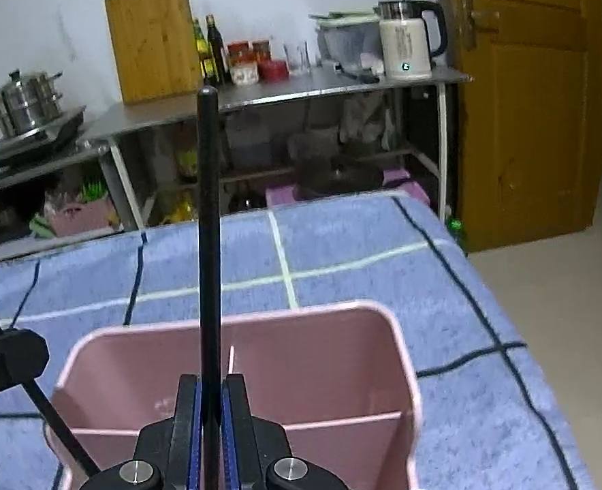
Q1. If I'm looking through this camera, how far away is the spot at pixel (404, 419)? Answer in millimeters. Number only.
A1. 147

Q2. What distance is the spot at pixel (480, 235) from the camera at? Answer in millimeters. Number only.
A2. 1552

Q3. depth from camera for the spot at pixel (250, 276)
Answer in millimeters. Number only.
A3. 442

